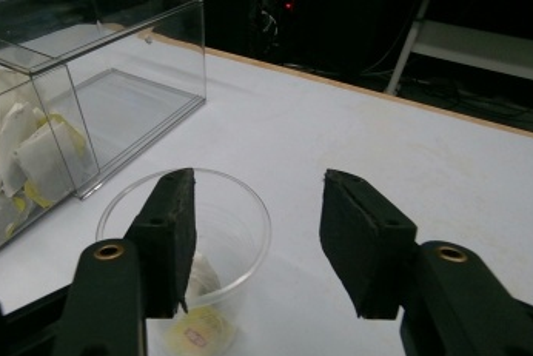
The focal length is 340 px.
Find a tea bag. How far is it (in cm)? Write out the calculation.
Pixel: (20, 127)
Endpoints: (4, 194), (23, 103)
Size in the image = √((23 - 4)² + (194 - 103)²) = 93 px
True size ≈ 6.1 cm
Depth = focal length × true size / size in the image = 340 × 6.1 / 93 = 22.3 cm
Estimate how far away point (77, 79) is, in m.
0.223
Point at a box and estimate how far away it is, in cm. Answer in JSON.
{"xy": [56, 82], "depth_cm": 21.0}
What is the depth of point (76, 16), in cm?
36.1
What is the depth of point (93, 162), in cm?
26.5
